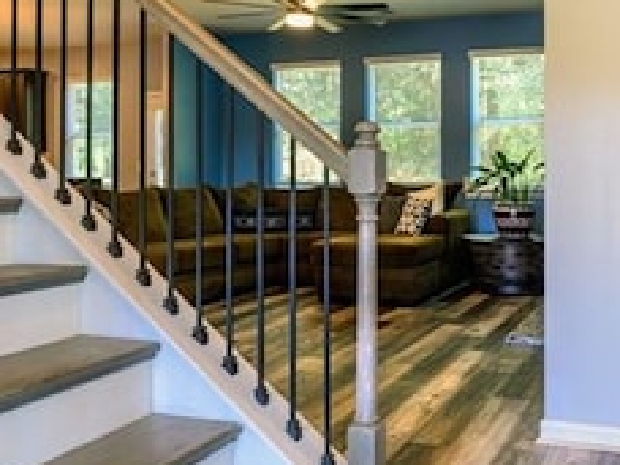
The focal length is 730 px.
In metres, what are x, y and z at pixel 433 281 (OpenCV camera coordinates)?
(0.96, 0.36, 5.52)

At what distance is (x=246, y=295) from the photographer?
5957 mm

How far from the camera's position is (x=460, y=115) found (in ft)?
23.2

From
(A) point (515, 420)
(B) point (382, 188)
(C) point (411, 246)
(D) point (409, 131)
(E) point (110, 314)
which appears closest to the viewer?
(B) point (382, 188)

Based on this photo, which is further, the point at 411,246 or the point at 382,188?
the point at 411,246

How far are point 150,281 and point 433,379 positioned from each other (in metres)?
1.77

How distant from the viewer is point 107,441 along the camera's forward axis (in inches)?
70.5

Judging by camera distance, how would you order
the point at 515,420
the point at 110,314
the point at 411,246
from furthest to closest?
the point at 411,246 > the point at 515,420 > the point at 110,314

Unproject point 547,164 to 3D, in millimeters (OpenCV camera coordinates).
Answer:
(900, -257, 2631)

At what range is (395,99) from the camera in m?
7.48

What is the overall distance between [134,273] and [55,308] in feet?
0.72

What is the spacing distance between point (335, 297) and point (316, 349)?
159 centimetres

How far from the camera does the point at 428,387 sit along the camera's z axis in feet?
11.0

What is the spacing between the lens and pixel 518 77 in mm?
6838

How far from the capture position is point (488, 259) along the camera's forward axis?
5653 millimetres

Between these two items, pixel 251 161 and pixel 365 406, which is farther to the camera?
pixel 251 161

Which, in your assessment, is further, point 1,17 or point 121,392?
point 1,17

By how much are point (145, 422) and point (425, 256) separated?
146 inches

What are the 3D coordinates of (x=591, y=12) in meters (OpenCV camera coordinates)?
(1.03, -0.81, 2.48)

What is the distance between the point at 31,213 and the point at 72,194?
0.17 m

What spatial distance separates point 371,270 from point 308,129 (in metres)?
0.37

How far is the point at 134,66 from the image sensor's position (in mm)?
8766

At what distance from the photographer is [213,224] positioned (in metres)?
6.41
